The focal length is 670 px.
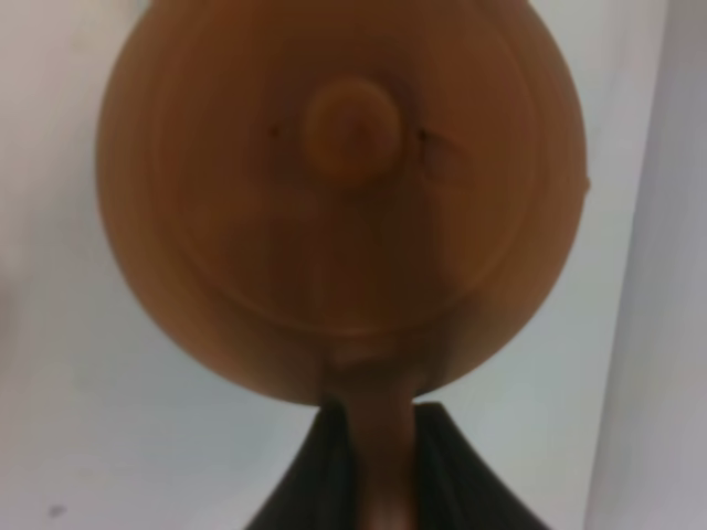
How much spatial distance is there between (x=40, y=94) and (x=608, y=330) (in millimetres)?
305

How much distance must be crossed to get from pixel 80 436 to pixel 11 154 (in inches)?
3.16

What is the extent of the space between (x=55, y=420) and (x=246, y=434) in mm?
65

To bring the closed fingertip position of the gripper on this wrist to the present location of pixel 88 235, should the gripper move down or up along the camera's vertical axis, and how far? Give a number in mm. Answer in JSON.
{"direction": "up", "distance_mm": 37}

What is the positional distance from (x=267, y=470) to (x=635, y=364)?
23.7 centimetres

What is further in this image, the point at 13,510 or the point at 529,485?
the point at 529,485

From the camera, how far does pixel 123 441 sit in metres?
0.20

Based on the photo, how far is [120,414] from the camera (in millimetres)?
193

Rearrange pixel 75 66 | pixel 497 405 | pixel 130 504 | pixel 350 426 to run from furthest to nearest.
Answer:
pixel 497 405 → pixel 130 504 → pixel 75 66 → pixel 350 426

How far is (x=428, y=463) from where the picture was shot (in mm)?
95

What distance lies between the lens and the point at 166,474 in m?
0.21

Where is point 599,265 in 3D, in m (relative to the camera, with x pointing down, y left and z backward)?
(0.000, -0.120, -0.336)

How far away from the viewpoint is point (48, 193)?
16.0 centimetres

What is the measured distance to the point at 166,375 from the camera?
0.20m

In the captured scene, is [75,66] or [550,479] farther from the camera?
[550,479]

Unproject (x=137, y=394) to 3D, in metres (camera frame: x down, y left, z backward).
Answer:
(0.037, 0.063, -0.194)

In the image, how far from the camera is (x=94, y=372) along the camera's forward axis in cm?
18.3

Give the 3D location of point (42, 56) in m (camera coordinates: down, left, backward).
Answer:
(-0.046, 0.069, -0.150)

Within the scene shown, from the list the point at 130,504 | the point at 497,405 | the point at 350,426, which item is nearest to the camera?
the point at 350,426

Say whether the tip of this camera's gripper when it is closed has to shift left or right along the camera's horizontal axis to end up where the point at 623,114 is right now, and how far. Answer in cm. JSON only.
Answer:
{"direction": "right", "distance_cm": 11.6}

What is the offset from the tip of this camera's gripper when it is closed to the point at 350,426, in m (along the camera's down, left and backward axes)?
(-0.005, 0.003, 0.014)

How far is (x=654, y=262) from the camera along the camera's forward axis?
37.2 centimetres

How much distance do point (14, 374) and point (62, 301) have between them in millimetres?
21

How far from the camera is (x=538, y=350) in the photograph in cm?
32.4

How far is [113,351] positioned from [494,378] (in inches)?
7.09

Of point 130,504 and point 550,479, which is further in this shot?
point 550,479

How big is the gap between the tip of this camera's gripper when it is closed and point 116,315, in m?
0.09
